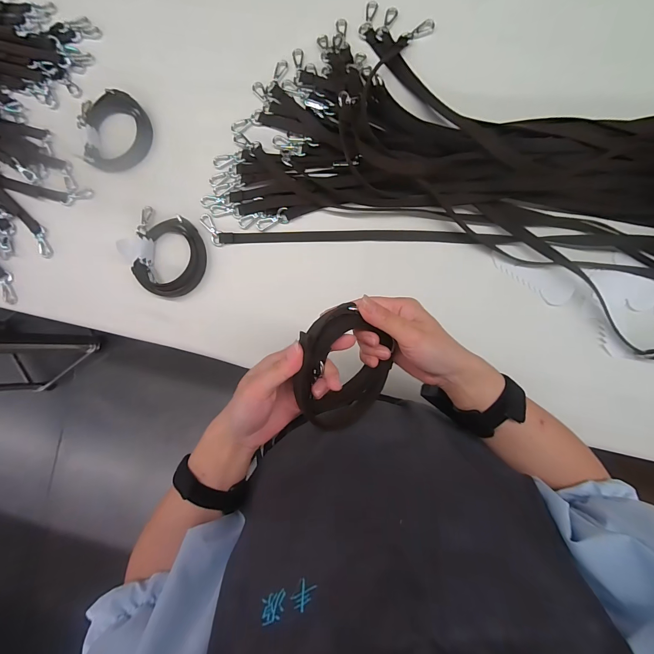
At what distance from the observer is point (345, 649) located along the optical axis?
6.89 inches

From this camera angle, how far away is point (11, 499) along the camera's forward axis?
5.031ft

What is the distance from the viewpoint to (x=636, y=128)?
434 mm

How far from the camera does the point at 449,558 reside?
209mm

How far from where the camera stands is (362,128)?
453 millimetres

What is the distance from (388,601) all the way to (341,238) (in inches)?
17.43

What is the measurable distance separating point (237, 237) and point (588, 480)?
1.725 ft

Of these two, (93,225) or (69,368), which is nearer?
(93,225)

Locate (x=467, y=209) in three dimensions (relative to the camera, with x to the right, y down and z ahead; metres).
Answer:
(0.207, -0.174, 0.473)

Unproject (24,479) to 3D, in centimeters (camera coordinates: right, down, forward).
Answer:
(-144.3, 72.7, 152.6)

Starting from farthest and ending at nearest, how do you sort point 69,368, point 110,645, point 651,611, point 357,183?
point 69,368 > point 357,183 > point 110,645 > point 651,611

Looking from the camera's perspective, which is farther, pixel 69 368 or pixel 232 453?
pixel 69 368

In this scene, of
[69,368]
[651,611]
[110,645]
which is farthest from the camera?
[69,368]

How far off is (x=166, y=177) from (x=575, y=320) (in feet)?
2.19

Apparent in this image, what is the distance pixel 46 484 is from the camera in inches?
57.61

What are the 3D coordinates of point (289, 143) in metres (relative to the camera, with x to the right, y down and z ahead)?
(-0.059, -0.285, 0.499)

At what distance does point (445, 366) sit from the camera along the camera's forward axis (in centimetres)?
29.6

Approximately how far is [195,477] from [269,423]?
84 millimetres

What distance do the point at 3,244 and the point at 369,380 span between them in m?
0.66

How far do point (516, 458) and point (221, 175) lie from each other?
552mm

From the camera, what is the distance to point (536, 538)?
22.3 cm

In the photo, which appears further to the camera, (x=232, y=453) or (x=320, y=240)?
(x=320, y=240)

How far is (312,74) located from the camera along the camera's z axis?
500 mm
